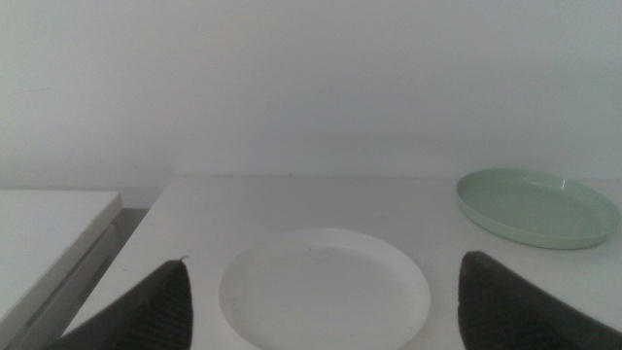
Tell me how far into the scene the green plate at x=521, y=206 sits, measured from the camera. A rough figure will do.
about 60 cm

